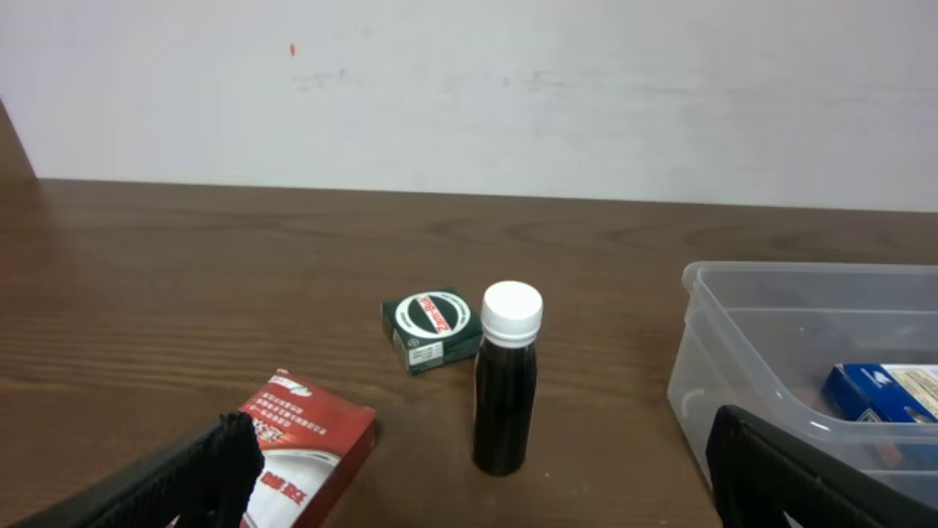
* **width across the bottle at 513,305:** 3.1 cm.
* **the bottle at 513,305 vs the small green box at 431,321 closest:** The bottle.
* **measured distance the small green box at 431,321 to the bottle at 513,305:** 13.3 cm.
